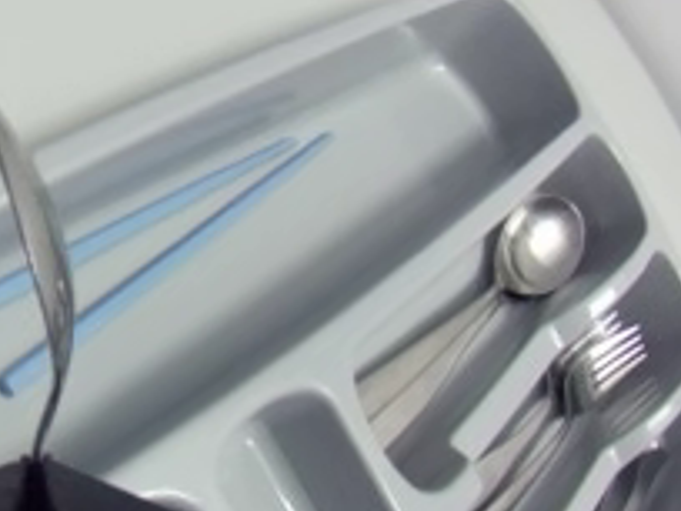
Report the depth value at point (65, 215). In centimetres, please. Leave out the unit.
22.0
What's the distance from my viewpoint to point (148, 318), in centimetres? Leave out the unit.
23.9
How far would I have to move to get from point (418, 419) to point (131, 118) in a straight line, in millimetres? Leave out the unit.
157
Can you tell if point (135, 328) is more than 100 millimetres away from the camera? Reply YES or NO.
YES.
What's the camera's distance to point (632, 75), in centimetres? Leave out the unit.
60.0
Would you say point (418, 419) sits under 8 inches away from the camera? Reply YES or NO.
NO.
